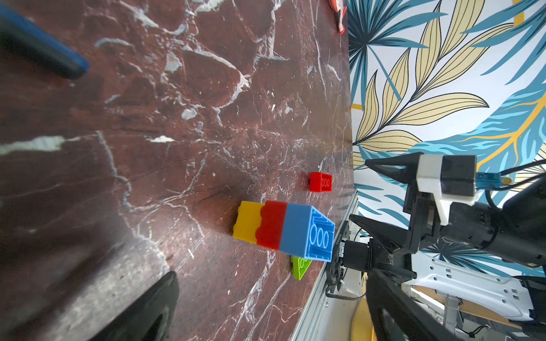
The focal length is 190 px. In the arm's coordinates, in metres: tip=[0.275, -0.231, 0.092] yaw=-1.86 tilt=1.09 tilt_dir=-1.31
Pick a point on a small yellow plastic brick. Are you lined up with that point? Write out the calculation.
Small yellow plastic brick: at (249, 218)
Spot straight below the gripper: (180, 247)
Error right in the picture ≈ 0.049 m
Error up in the picture ≈ 0.013 m
Picture right, in the arm's axes = (cos(yaw), sin(yaw)) = (cos(-1.86), sin(-1.86)) = (-0.285, -0.958)
Picture up, in the arm's axes = (-sin(yaw), cos(yaw)) = (0.958, -0.285)
Move = error right × picture right + error up × picture up = 0.049 × (-0.285, -0.958) + 0.013 × (0.958, -0.285) = (-0.002, -0.051) m
New position = tip + move = (0.275, -0.231) + (-0.002, -0.051) = (0.273, -0.282) m
Distance to move = √((-0.002)² + (-0.051)²) = 0.051 m
Lined up (within 0.02 m)? 0.051 ≥ 0.02, so no
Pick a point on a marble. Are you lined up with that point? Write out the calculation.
Marble: at (203, 115)
Spot straight below the gripper: (180, 247)
Error right in the picture ≈ 0.019 m
Error up in the picture ≈ 0.092 m
Picture right, in the arm's axes = (cos(yaw), sin(yaw)) = (cos(-1.86), sin(-1.86)) = (-0.285, -0.958)
Picture up, in the arm's axes = (-sin(yaw), cos(yaw)) = (0.958, -0.285)
Move = error right × picture right + error up × picture up = 0.019 × (-0.285, -0.958) + 0.092 × (0.958, -0.285) = (0.083, -0.044) m
New position = tip + move = (0.275, -0.231) + (0.083, -0.044) = (0.358, -0.275) m
Distance to move = √(0.083² + (-0.044)²) = 0.094 m
Lined up (within 0.02 m)? 0.094 ≥ 0.02, so no
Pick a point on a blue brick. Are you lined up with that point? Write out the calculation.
Blue brick: at (308, 229)
Spot straight below the gripper: (180, 247)
Error right in the picture ≈ 0.040 m
Error up in the picture ≈ 0.014 m
Picture right, in the arm's axes = (cos(yaw), sin(yaw)) = (cos(-1.86), sin(-1.86)) = (-0.285, -0.958)
Picture up, in the arm's axes = (-sin(yaw), cos(yaw)) = (0.958, -0.285)
Move = error right × picture right + error up × picture up = 0.040 × (-0.285, -0.958) + 0.014 × (0.958, -0.285) = (0.002, -0.042) m
New position = tip + move = (0.275, -0.231) + (0.002, -0.042) = (0.277, -0.273) m
Distance to move = √(0.002² + (-0.042)²) = 0.042 m
Lined up (within 0.02 m)? 0.042 ≥ 0.02, so no
